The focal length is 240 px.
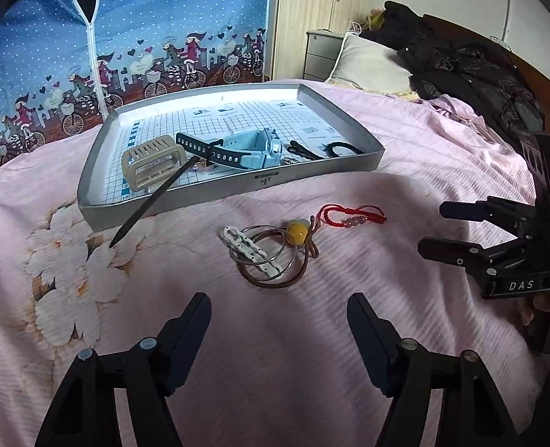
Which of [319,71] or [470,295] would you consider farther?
[319,71]

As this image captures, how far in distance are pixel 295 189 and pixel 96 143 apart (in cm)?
26.6

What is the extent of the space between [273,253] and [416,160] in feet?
0.929

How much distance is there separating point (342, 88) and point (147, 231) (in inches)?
19.13

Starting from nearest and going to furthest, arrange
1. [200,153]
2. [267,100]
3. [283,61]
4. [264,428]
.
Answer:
[264,428]
[200,153]
[267,100]
[283,61]

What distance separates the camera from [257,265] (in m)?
0.175

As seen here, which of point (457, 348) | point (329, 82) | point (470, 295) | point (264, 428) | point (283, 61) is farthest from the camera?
point (283, 61)

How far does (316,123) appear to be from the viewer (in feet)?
1.144

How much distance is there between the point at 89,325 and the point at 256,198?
183 mm

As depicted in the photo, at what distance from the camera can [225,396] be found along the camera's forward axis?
102 mm

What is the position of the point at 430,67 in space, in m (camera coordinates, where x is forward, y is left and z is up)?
(0.570, -0.557, 0.575)

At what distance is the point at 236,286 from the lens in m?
0.161

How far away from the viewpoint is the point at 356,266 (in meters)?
0.177

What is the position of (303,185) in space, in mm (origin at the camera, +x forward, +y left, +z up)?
(235, -28, 38)

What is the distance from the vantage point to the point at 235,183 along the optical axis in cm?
21.2

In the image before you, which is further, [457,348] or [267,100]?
[267,100]

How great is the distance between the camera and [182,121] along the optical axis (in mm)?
316

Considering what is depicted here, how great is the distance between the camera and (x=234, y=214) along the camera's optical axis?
8.22 inches

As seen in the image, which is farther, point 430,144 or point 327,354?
point 430,144

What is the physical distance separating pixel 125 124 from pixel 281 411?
0.432 metres

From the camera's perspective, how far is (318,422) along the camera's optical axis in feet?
0.303

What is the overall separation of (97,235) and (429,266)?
308 millimetres

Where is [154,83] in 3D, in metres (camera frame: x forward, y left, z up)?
(0.717, 0.474, 0.558)
